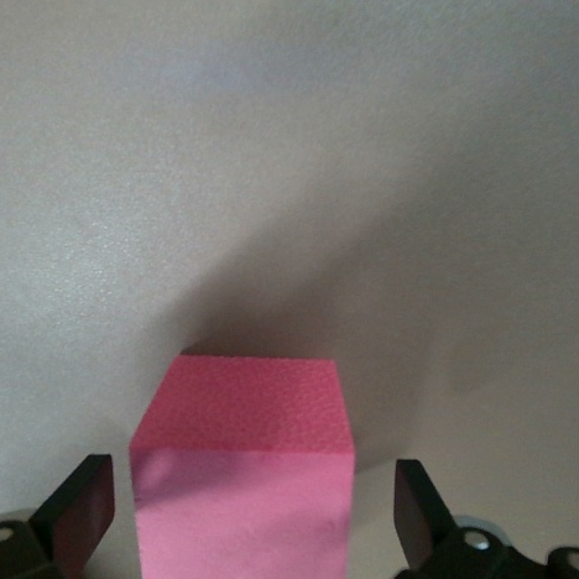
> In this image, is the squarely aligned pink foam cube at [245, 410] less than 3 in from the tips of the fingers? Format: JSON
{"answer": true}
